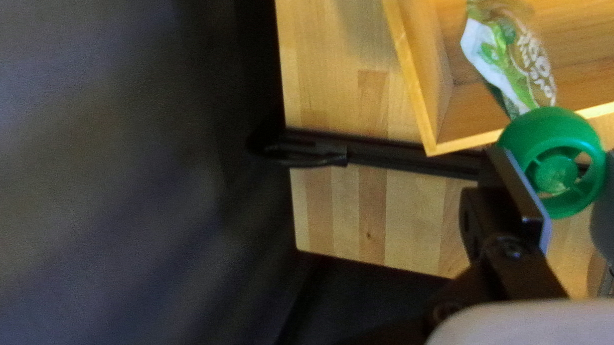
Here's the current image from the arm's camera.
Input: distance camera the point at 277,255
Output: 88.0 cm.
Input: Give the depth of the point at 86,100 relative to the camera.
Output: 47.9 cm.
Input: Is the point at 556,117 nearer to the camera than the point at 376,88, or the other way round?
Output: The point at 556,117.
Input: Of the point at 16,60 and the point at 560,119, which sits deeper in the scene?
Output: The point at 16,60.
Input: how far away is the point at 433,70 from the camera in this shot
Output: 36.1 cm.
